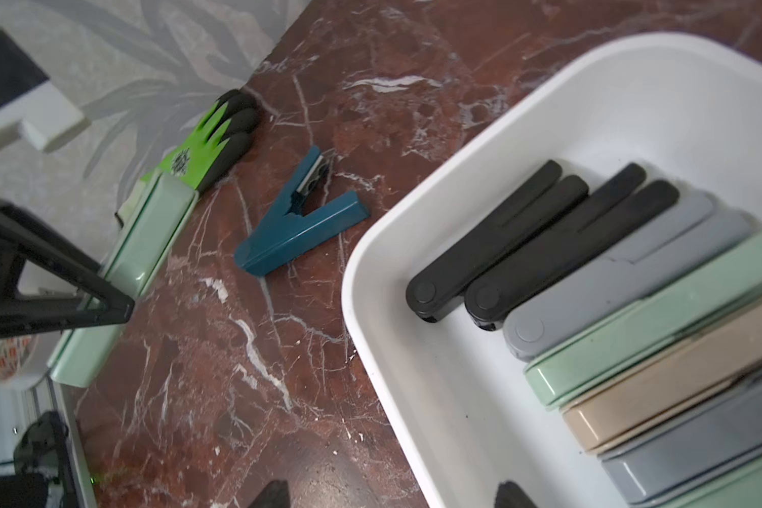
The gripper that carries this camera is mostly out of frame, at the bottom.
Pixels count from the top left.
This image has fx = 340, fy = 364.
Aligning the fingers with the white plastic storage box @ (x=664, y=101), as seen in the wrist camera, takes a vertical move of 9.7 cm up.
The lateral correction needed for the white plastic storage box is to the right.
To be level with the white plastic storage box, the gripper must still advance 17.3 cm.
